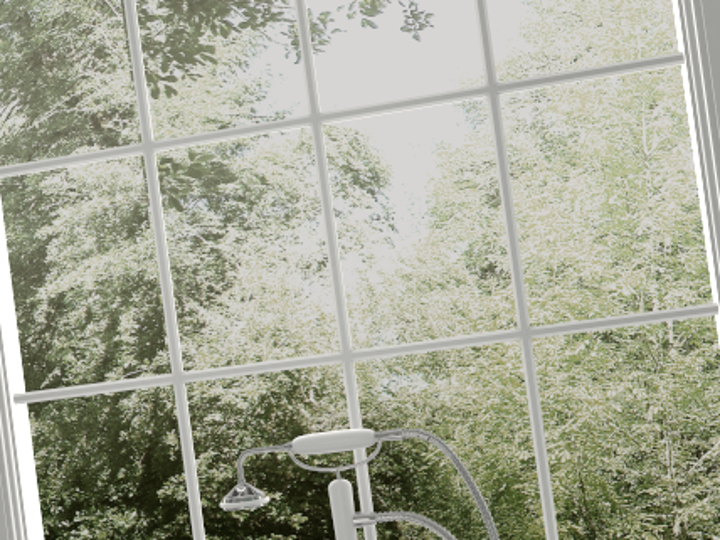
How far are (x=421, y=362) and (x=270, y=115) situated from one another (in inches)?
64.2

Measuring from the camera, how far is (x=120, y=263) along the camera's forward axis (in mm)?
8544

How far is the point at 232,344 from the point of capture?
8.44m

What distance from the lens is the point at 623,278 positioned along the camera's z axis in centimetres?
818

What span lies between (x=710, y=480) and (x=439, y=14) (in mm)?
2898

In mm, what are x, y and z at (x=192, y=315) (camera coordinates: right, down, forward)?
(-957, 259, 8473)

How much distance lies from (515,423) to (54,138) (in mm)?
3099

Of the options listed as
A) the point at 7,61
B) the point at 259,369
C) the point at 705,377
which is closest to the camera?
the point at 259,369

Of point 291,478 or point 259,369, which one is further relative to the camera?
point 291,478

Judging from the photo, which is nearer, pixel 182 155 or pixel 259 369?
pixel 259 369

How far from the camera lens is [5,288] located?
339cm

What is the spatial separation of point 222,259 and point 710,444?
111 inches

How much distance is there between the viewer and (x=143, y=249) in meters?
8.53

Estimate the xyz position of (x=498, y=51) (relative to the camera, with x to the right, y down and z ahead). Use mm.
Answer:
(742, -1185, 8305)

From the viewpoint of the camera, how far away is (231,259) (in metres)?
8.46

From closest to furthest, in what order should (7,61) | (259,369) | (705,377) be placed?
1. (259,369)
2. (705,377)
3. (7,61)

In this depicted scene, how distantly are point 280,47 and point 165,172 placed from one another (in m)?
0.96

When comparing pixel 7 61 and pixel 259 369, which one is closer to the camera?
pixel 259 369

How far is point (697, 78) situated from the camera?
3.13 m

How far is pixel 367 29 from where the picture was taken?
840cm

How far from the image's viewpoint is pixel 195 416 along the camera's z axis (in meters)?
8.45

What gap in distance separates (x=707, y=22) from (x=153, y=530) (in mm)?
5994

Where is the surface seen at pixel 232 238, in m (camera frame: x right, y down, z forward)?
(-0.72, -0.18, 8.46)
